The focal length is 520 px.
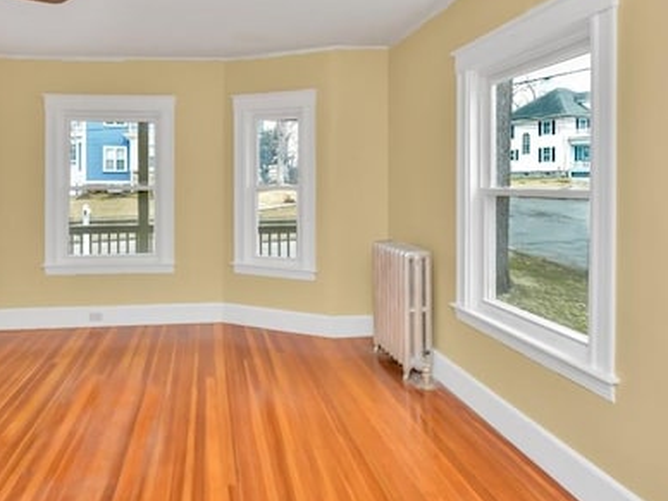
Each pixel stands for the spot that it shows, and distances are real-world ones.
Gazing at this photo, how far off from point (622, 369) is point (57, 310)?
176 inches

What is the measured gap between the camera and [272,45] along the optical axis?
4.43 metres

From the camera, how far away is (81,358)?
3.95 metres

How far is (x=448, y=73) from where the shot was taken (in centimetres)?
360

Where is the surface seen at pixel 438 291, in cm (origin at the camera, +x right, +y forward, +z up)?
(71, 390, -28)

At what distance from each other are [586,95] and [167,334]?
372cm

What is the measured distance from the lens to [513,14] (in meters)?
2.85

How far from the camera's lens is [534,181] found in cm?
298

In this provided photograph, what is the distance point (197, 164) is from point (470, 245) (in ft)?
9.02

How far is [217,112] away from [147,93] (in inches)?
27.7

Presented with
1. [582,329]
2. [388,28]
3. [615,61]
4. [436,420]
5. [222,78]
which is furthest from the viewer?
[222,78]

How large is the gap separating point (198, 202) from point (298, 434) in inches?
108

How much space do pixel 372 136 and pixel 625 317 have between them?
2862mm

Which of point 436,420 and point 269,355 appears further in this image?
point 269,355

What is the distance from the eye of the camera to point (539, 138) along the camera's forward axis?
2.92 meters

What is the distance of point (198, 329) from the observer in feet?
16.0

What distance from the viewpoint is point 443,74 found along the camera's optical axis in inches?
145

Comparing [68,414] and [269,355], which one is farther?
[269,355]

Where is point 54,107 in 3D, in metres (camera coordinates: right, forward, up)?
(-2.63, 4.51, 1.34)

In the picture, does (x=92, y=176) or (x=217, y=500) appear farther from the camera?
(x=92, y=176)

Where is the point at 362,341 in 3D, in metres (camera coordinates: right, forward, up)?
(0.22, 4.72, -0.78)

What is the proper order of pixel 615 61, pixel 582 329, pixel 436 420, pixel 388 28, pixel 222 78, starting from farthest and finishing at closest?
pixel 222 78, pixel 388 28, pixel 436 420, pixel 582 329, pixel 615 61

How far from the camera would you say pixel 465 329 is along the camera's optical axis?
354 centimetres
